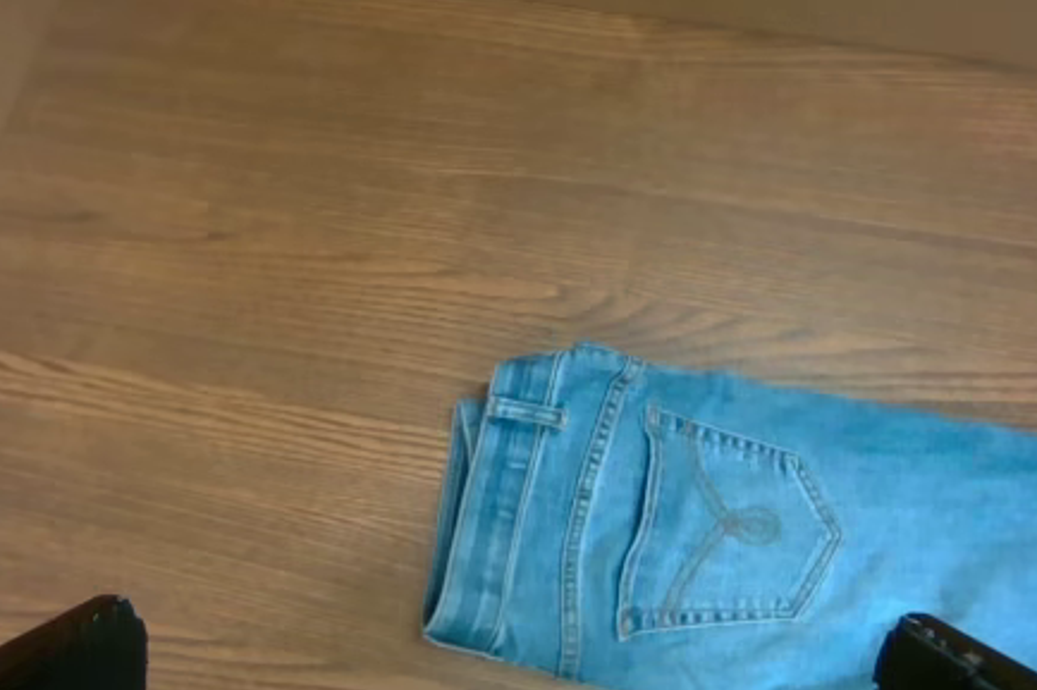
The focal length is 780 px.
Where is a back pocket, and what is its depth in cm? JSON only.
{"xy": [739, 536], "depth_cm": 50.5}
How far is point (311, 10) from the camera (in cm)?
65.8
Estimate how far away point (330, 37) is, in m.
0.649
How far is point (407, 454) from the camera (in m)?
0.540
